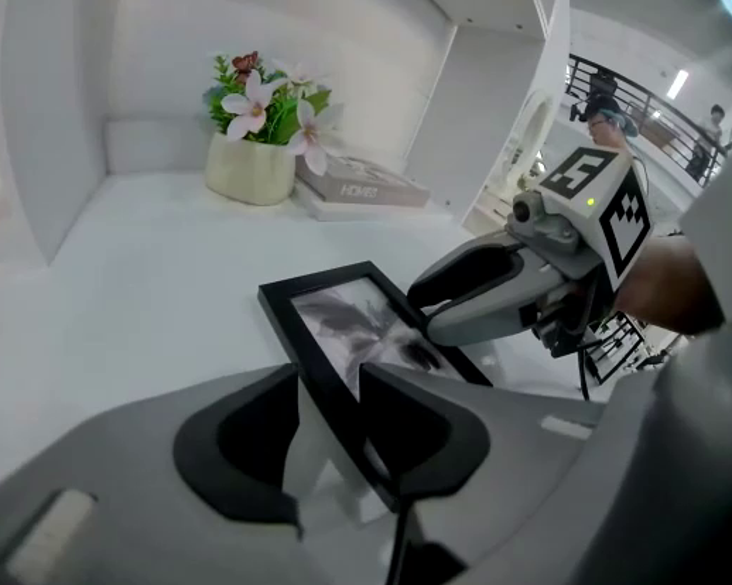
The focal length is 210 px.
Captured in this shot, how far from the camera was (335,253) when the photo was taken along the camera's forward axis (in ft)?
0.74

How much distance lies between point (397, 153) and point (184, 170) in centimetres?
53.5

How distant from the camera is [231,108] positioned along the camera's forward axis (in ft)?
0.45

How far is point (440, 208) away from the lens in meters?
0.53

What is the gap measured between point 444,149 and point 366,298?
532 mm

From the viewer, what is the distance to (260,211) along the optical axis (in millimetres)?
229

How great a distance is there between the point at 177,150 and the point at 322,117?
27.6 cm

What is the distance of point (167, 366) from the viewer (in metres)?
0.09

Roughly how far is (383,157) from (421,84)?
0.23 meters

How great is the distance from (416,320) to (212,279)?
0.547 ft

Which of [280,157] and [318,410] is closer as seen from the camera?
[318,410]

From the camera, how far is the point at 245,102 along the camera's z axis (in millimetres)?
140

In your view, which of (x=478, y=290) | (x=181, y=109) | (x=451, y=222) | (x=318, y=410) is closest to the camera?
(x=318, y=410)

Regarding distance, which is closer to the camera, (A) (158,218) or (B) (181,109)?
(A) (158,218)

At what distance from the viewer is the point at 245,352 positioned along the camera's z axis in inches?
4.57

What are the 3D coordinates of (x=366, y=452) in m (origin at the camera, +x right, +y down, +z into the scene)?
(0.003, 0.086, 0.103)

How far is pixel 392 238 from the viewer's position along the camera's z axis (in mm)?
308

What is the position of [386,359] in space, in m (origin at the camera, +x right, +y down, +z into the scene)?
(0.014, 0.043, 0.137)

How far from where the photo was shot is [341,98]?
33.0cm

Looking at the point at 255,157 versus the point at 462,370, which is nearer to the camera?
the point at 462,370

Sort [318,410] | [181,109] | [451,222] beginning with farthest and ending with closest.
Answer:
[451,222] > [181,109] > [318,410]

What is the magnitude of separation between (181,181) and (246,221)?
0.15 m

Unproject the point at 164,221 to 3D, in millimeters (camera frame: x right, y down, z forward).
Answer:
(-205, -68, 152)
